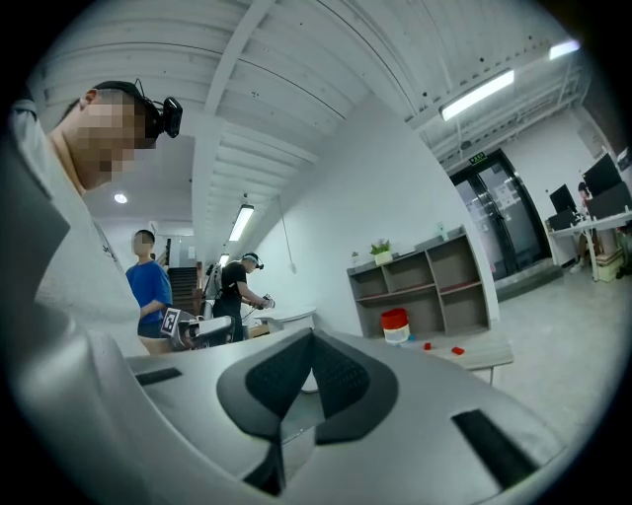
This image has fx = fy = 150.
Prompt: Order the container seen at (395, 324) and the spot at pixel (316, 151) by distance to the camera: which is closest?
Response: container seen at (395, 324)

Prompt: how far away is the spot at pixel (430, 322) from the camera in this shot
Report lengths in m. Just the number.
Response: 0.81

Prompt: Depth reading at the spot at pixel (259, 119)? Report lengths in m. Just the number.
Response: 1.10

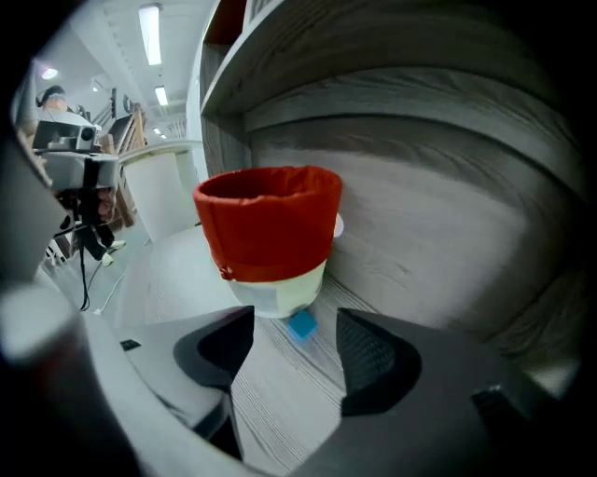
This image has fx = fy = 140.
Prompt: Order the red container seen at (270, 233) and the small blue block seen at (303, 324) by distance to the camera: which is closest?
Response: red container

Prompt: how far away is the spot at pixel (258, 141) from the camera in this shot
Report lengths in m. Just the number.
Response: 0.31

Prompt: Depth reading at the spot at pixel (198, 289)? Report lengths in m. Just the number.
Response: 0.23

